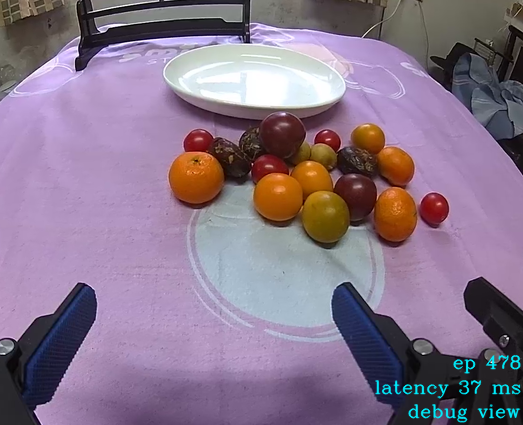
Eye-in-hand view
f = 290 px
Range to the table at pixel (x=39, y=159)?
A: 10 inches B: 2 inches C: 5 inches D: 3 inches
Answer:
A: 10 inches
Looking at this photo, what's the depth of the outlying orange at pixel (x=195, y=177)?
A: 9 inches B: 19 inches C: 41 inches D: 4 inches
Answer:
A: 9 inches
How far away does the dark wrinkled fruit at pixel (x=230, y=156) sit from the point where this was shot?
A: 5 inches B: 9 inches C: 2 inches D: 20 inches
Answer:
B: 9 inches
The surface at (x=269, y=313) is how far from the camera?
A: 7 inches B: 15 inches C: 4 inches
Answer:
A: 7 inches
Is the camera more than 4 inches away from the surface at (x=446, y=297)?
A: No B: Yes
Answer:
B: Yes
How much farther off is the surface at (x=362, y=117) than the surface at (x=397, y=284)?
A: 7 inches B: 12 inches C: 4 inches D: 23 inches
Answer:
A: 7 inches
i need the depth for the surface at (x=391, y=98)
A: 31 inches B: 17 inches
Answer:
B: 17 inches
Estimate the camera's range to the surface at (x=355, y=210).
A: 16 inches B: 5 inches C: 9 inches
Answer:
C: 9 inches
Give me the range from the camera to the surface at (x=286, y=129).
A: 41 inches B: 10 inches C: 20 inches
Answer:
B: 10 inches
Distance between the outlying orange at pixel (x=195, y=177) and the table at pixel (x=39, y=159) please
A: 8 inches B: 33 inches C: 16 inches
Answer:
A: 8 inches
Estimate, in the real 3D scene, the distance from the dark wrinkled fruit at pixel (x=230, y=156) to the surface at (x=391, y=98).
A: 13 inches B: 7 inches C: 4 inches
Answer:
A: 13 inches
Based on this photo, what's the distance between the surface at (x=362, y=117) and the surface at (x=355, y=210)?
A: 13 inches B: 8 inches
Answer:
B: 8 inches
